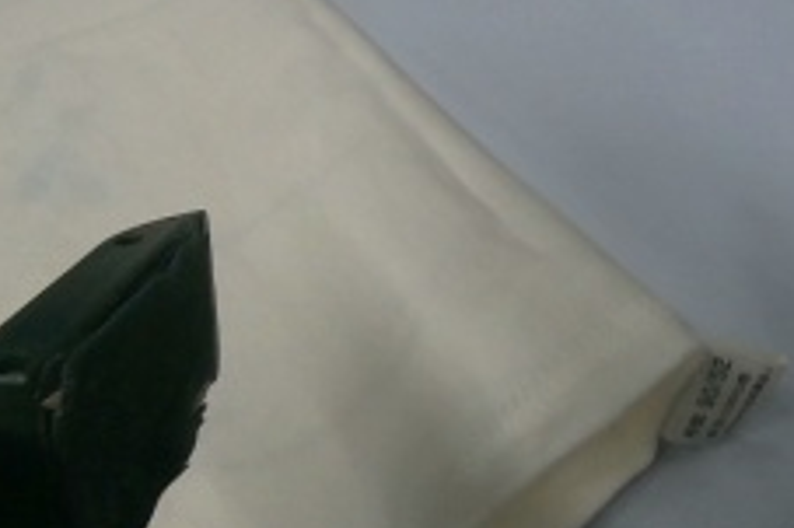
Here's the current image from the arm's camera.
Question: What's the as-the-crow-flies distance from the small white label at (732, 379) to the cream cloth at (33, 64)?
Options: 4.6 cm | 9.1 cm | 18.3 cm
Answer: 18.3 cm

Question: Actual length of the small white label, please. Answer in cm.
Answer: 1.9 cm

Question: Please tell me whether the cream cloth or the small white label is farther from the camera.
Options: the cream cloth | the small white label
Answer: the cream cloth

